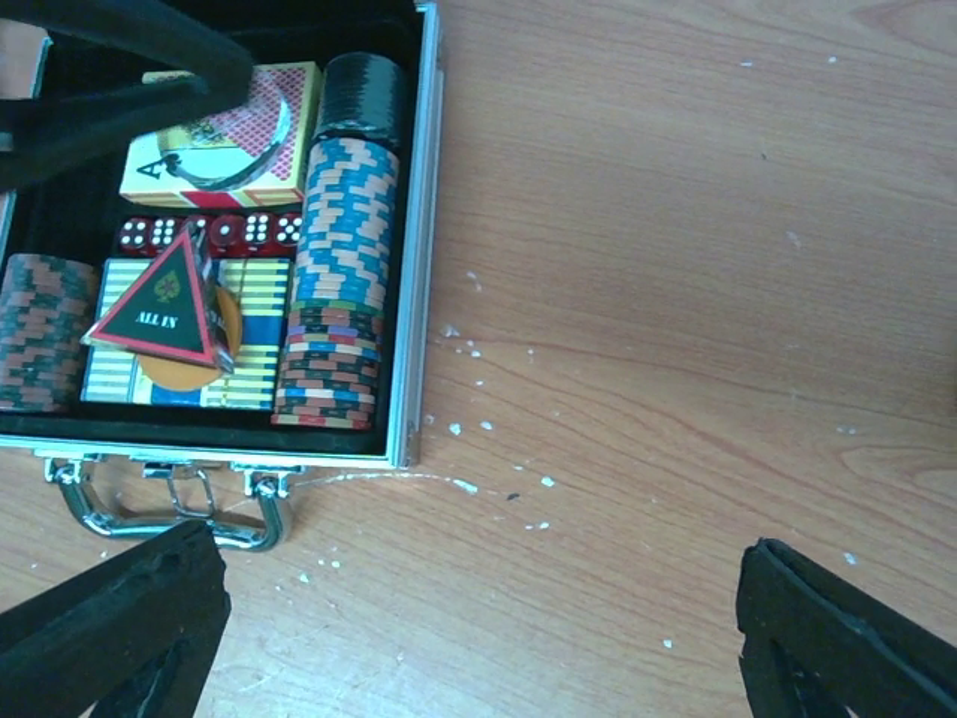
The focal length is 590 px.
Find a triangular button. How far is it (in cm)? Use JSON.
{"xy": [168, 317], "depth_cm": 23.8}
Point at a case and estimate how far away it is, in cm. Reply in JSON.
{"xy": [68, 216], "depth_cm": 29.3}
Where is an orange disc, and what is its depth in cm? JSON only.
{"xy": [171, 374], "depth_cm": 24.3}
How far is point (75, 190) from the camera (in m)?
0.30
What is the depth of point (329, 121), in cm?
24.5
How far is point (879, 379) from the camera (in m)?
0.23
